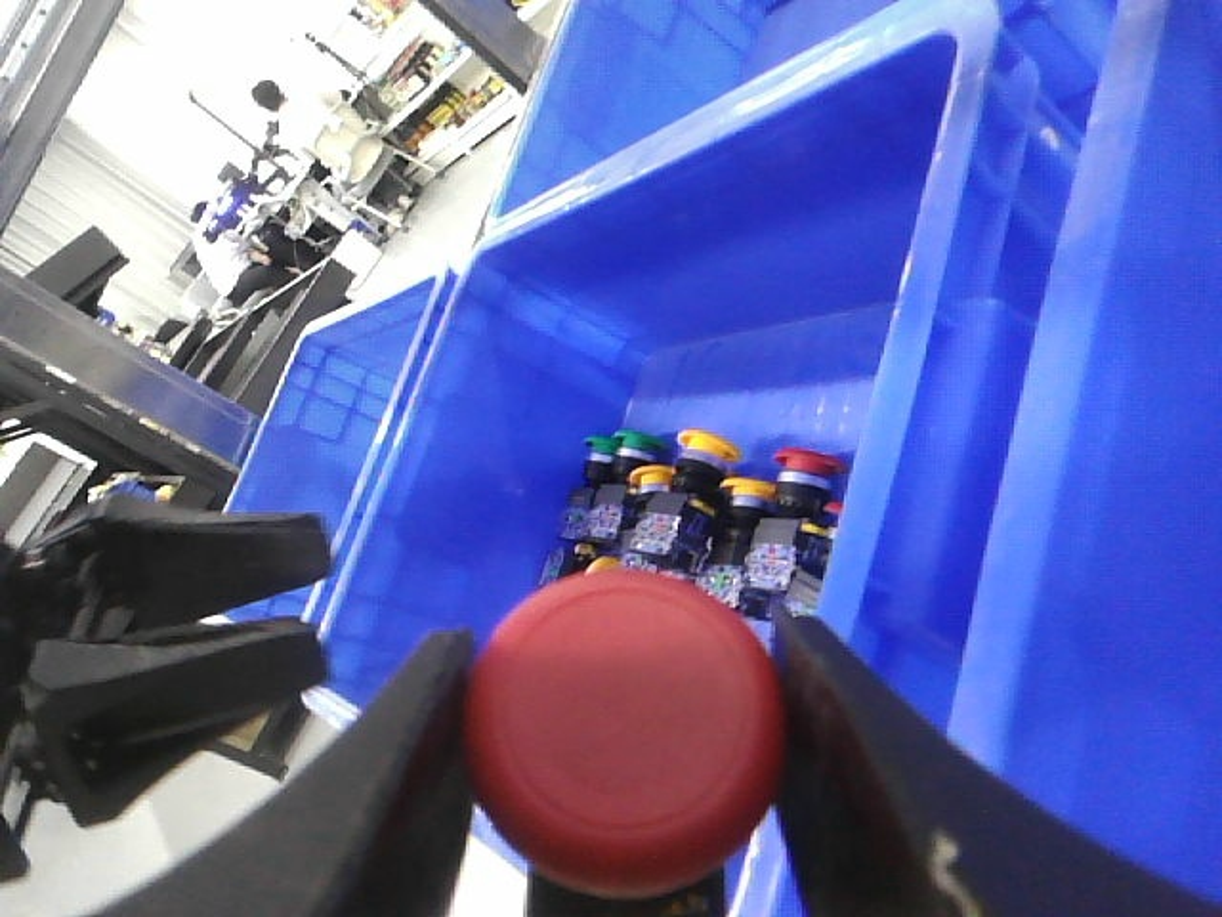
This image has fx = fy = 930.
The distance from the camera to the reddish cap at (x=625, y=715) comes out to ten centimetres.
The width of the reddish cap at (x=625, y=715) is three centimetres.
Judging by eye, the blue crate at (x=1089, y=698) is twenty-two centimetres from the camera.
